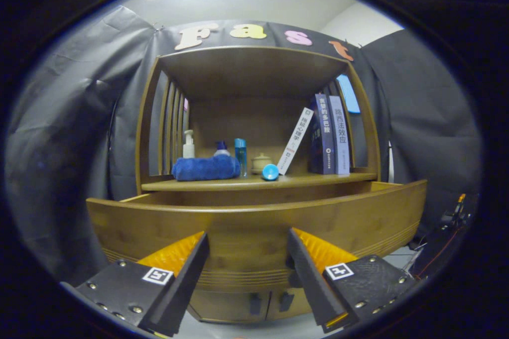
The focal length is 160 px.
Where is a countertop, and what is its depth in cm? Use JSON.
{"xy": [322, 178], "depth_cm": 31.8}
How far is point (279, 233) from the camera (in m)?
0.149
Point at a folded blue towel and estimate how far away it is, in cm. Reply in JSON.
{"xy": [205, 168], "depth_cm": 38.7}
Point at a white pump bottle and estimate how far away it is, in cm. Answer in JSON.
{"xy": [188, 145], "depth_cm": 53.8}
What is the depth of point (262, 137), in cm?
64.1
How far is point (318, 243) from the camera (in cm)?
11.4
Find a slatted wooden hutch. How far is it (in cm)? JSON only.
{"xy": [163, 126], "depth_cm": 38.8}
